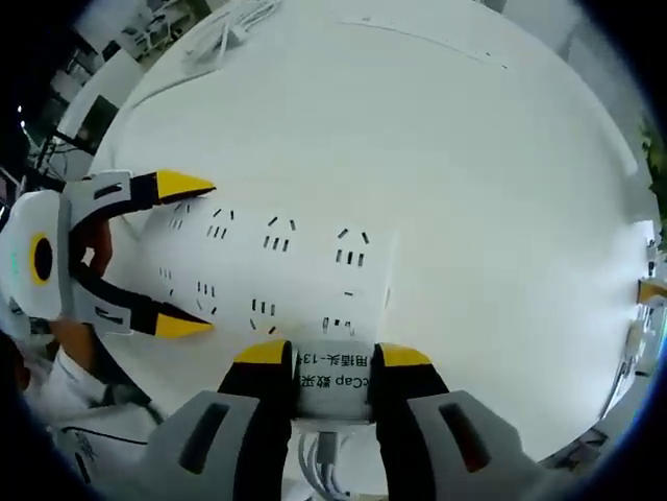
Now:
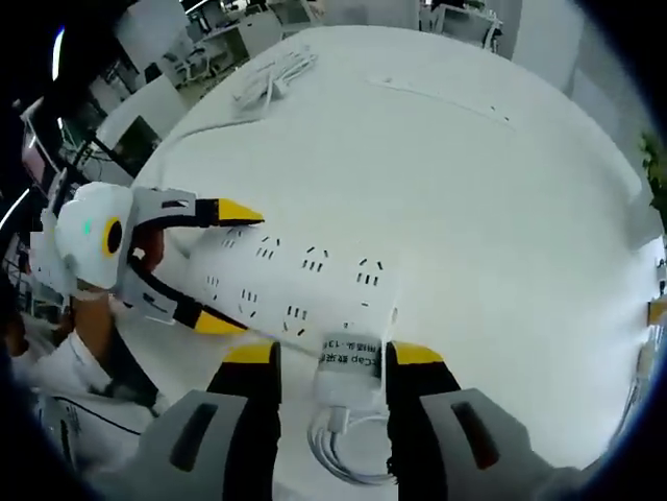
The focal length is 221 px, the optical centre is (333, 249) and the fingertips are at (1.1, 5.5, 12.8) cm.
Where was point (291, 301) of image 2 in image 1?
[254, 293]
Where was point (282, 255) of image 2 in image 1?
[238, 232]
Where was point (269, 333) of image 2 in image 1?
[235, 331]
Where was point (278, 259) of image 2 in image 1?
[234, 238]
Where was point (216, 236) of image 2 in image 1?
[163, 215]
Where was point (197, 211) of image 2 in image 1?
[132, 193]
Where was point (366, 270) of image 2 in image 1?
[347, 245]
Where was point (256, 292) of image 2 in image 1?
[213, 284]
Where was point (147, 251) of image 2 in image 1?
[96, 249]
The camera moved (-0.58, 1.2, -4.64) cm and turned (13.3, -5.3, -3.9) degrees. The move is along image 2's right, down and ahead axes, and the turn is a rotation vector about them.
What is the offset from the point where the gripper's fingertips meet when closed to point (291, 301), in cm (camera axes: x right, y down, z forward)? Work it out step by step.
Same point in image 1: (254, 293)
Lens distortion: small
Without the rotation = (254, 293) rotated by (-13.3, 5.3, 3.9) degrees = (267, 342)
Disparity in y = 342 - 301 = 41 px
Pixels from centre = 342 - 249 = 93 px
Depth = (focal length × move down - pixels from centre × move ahead) / disparity = (221 × 1.2 - 93 × (-4.64)) / 41 = (265.2 - (-431.52)) / 41 = 696.72 / 41 = 17.0 cm
Right of the camera = (x - centre x) × depth / focal length = (291 - 333) × 17.0 / 221 = -3.2 cm
Down from the camera = (y - centre y) × depth / focal length = (301 - 249) × 17.0 / 221 = 4.0 cm
Offset = (right, down, depth) - fingertips = (-3.2, 4.0, 17.0) - (1.1, 5.5, 12.8) = (-4.3, -1.5, 4.2) cm
Between the fingers? no
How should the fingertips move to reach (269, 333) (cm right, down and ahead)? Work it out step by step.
Same point in image 1: (235, 331)
Lens distortion: noticeable, but triangulation still works here
Without the rotation = (235, 331) rotated by (-13.3, 5.3, 3.9) degrees = (241, 384)
Disparity in y = 384 - 333 = 51 px
Pixels from centre = 384 - 249 = 135 px
Depth = (focal length × move down - pixels from centre × move ahead) / disparity = (221 × 1.2 - 135 × (-4.64)) / 51 = (265.2 - (-626.4)) / 51 = 891.6 / 51 = 17.5 cm
Right of the camera ≈ -5.5 cm
Down from the camera ≈ 7.3 cm
Offset = (right, down, depth) - fingertips = (-5.5, 7.3, 17.5) - (1.1, 5.5, 12.8) = (-6.6, 1.8, 4.7) cm
Between the fingers? no
